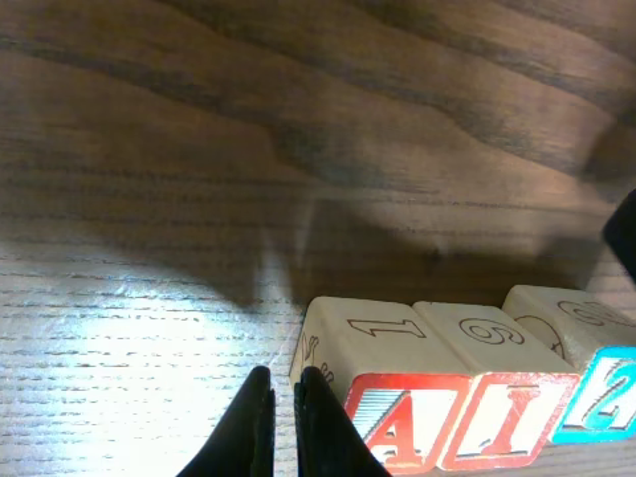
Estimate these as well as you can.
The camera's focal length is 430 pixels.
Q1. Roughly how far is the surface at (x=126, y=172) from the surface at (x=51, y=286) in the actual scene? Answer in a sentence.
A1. I'd say 3.1 cm.

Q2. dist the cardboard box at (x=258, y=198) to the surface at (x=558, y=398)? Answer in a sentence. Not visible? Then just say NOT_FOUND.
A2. NOT_FOUND

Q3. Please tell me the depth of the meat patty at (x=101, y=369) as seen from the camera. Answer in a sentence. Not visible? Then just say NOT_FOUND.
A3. NOT_FOUND

